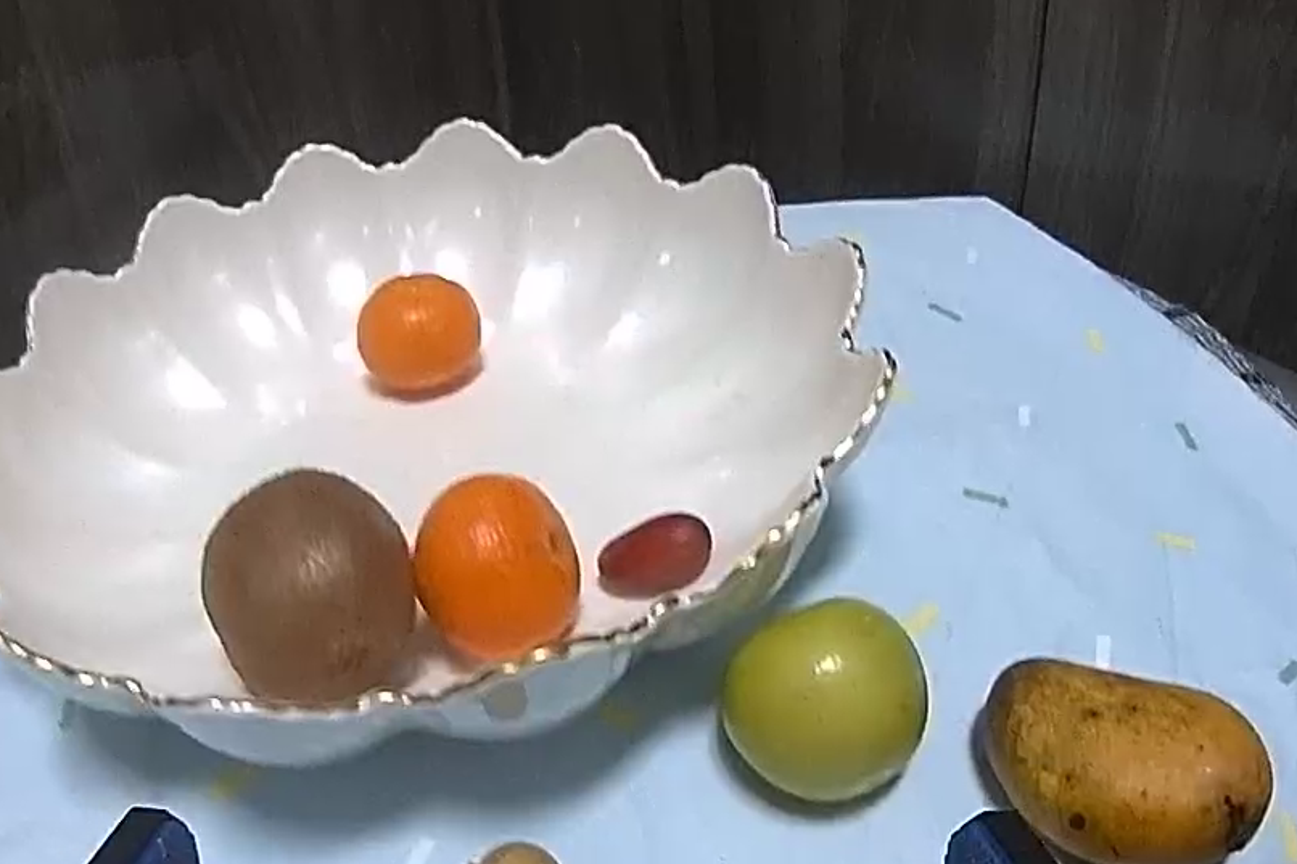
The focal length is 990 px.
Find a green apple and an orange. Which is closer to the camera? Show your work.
Green apple: at (824, 695), depth ≈ 20.5 cm
Orange: at (498, 563), depth ≈ 23.4 cm
Depths: 20.5 < 23.4
Answer: green apple
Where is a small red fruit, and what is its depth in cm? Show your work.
Position in the image: (655, 552)
Opposite edges: (602, 586), (709, 533)
Span in the image = √((709 - 602)² + (586 - 533)²) = 119 px
True span ≈ 3.2 cm
Depth = focal length · true span / span in the image = 990 · 3.2 / 119 = 26.6 cm
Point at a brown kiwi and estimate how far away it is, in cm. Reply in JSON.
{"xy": [304, 608], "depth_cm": 21.4}
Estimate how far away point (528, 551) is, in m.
0.24
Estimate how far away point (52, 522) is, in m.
0.27
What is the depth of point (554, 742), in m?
0.25
